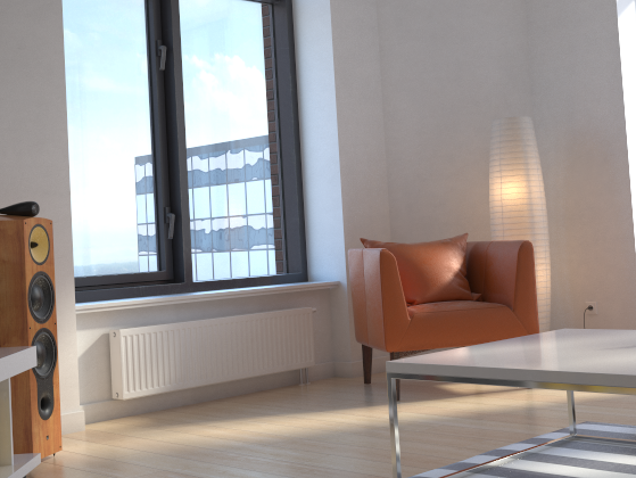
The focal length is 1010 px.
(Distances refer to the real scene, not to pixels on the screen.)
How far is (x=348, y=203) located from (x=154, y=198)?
1.26 metres

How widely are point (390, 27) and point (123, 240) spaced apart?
2330mm

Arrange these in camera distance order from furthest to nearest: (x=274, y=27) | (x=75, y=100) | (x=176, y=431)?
1. (x=274, y=27)
2. (x=75, y=100)
3. (x=176, y=431)

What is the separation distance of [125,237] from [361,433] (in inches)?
78.0

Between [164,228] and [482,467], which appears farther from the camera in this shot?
[164,228]

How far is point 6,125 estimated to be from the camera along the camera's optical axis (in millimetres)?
4712

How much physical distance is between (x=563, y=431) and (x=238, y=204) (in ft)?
9.19

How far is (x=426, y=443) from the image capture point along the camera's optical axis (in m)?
4.18

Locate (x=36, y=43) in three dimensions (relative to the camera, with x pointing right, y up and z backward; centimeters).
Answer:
(-137, 95, -484)

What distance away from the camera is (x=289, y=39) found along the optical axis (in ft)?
21.5

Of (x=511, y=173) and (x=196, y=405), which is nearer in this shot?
(x=196, y=405)

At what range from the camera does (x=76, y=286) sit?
5.43 meters

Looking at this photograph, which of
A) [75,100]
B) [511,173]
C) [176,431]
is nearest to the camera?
[176,431]

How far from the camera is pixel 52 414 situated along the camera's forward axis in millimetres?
4272

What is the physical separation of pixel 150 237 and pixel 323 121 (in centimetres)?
138

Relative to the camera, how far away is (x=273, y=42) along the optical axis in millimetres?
6617

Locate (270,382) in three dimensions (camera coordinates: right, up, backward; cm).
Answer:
(-28, -85, -602)

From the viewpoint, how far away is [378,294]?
5.32 m

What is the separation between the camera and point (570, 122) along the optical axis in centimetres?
648

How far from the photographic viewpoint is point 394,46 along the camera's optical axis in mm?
6664

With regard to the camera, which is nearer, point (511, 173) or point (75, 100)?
point (75, 100)

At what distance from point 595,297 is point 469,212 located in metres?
0.96

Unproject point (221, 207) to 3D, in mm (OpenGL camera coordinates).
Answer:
(-600, 195, -6238)
